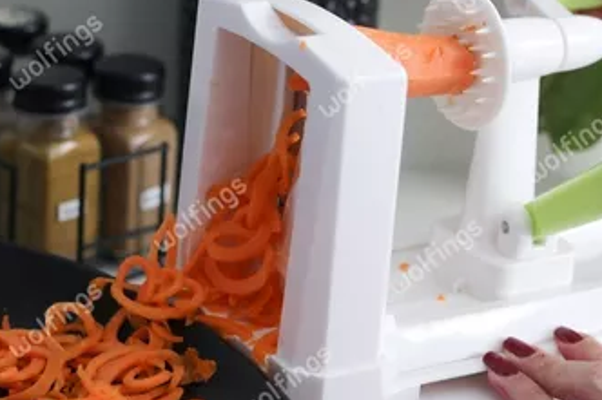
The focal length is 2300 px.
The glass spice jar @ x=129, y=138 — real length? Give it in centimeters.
10.4
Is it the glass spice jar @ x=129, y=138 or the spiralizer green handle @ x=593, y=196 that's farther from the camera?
glass spice jar
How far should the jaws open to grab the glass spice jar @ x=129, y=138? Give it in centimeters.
3.9
